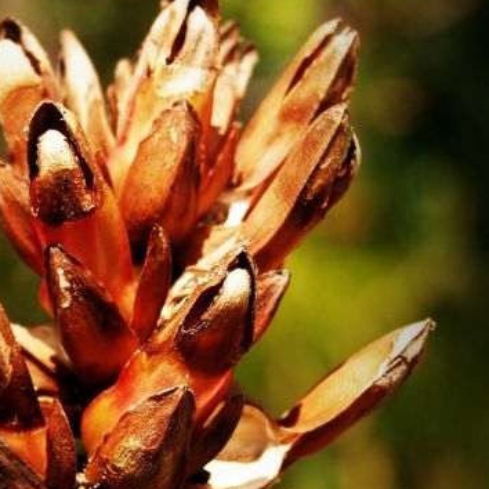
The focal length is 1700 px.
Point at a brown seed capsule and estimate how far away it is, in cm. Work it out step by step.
Position in the image: (78, 202)
Endpoints: (36, 111), (127, 318)
Apparent size = √((127 - 36)² + (318 - 111)²) = 226 px
Real size ≈ 1.8 cm
Distance from the camera = focal length · real size / apparent size = 1700 · 1.8 / 226 = 13.5 cm
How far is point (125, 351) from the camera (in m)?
0.14
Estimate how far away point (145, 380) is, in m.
0.13
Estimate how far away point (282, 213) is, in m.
0.14
